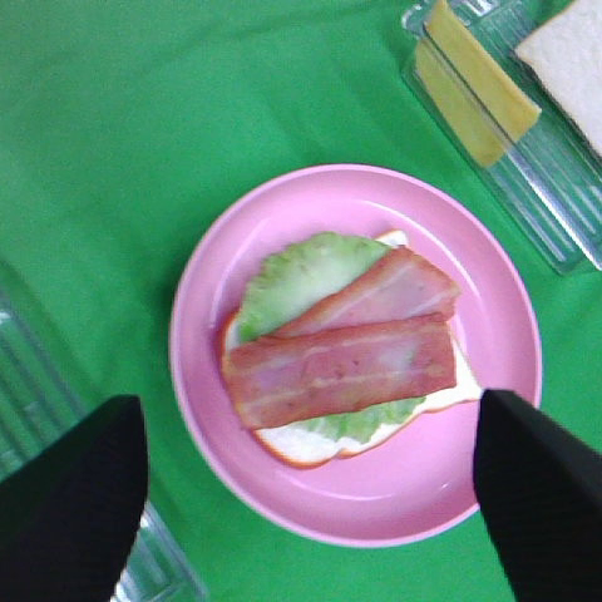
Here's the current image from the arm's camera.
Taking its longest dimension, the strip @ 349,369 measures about 12.5 centimeters.
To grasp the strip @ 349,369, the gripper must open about 4.3 centimeters.
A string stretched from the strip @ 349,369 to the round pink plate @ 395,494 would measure 7.8 centimeters.
